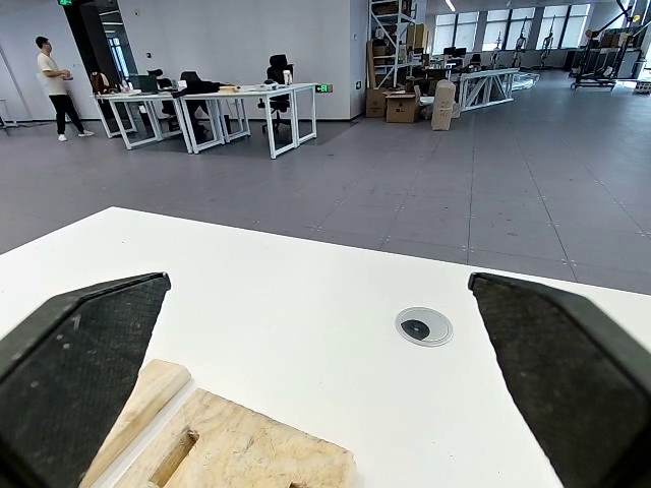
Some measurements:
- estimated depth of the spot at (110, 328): 0.074 meters.
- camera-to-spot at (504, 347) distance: 0.080 meters.
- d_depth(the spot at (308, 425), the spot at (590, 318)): 0.192 meters.
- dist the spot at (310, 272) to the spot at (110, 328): 0.346 meters.
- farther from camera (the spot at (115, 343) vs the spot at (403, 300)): The spot at (403, 300).
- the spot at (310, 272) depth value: 0.418 meters.
